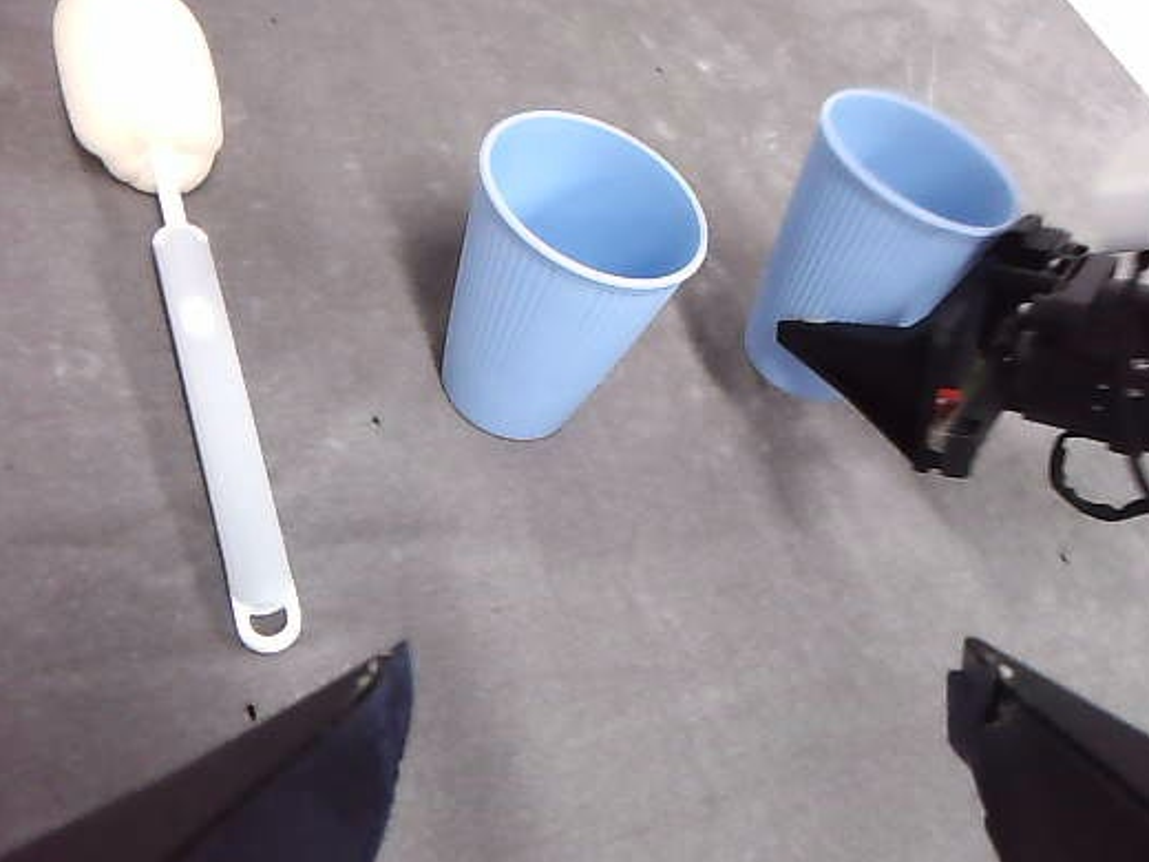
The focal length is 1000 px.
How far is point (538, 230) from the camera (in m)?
0.393
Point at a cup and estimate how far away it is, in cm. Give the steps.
Pixel: (586, 230)
Opposite edges: (550, 432), (606, 125)
Size in the image = √((606 - 550)² + (432 - 125)²) = 312 px
True size ≈ 11.9 cm
Distance = focal length × true size / size in the image = 1000 × 11.9 / 312 = 38.1 cm
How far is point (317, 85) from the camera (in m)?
0.475
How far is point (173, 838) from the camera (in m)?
0.083
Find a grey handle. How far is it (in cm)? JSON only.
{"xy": [228, 440], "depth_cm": 33.2}
